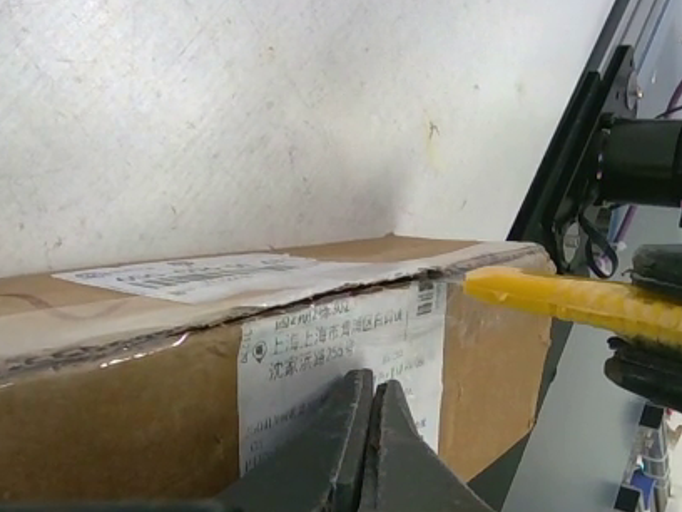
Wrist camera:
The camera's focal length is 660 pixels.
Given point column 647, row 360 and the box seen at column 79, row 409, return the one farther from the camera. point column 647, row 360
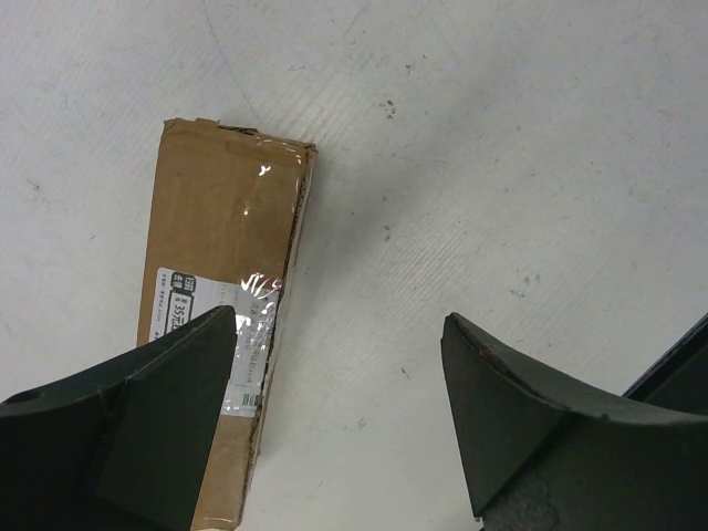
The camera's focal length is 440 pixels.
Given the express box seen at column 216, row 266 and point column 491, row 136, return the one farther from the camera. point column 491, row 136
